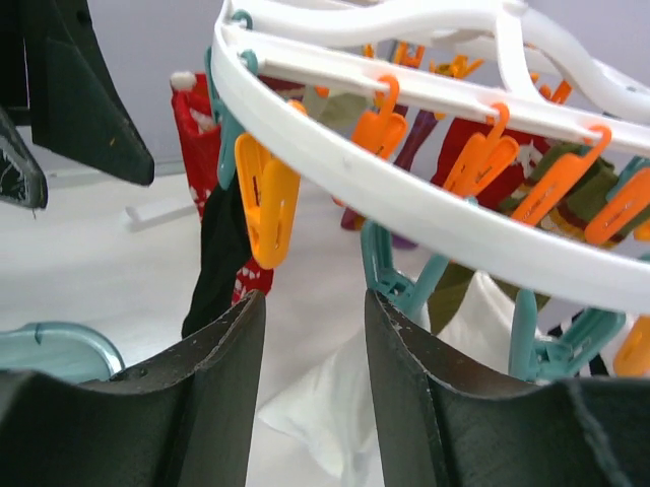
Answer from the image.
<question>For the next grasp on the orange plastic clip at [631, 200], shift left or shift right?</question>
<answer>Right.</answer>
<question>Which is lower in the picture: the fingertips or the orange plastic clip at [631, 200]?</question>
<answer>The fingertips.</answer>
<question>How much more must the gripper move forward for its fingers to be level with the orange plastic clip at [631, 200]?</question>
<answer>10.1 centimeters.</answer>
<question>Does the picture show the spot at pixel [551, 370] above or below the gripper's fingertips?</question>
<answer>Below.</answer>
